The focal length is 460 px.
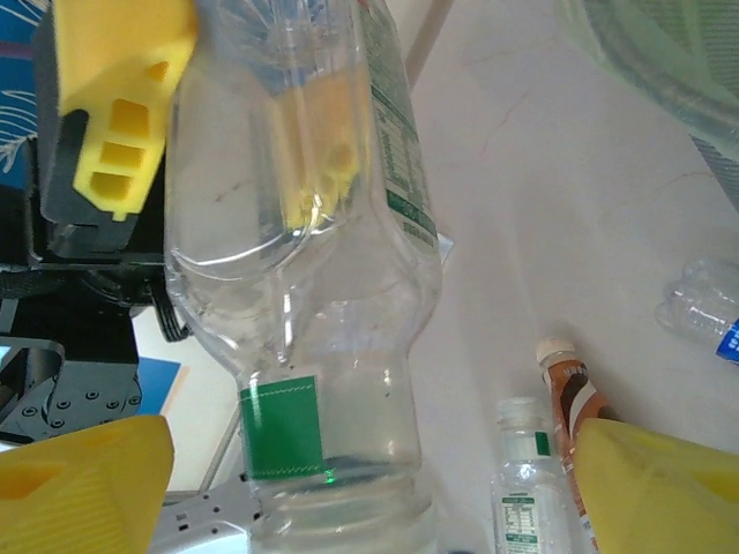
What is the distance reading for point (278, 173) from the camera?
4.27 inches

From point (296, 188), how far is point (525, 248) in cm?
40.9

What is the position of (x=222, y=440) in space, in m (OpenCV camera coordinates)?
(-0.247, 0.278, 0.769)

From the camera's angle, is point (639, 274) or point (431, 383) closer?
point (639, 274)

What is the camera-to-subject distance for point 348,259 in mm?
104

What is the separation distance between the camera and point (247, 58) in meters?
0.11

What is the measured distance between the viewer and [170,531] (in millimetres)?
385

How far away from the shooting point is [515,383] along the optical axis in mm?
439

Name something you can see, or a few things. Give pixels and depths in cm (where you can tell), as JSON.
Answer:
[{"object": "brown-labelled bottle", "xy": [573, 405], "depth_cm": 35.3}, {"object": "green label", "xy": [283, 425]}]

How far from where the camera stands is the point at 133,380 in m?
0.25

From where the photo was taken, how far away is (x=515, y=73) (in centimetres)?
55.1

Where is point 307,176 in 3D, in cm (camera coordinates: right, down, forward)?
(-1.4, -2.4, 10.8)

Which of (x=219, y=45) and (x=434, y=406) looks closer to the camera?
(x=219, y=45)

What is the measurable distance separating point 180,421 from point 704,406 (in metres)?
0.68

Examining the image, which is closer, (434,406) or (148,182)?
(148,182)

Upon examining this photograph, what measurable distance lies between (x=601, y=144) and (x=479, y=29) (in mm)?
281

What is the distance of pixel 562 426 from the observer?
13.79 inches

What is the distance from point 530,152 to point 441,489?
374mm
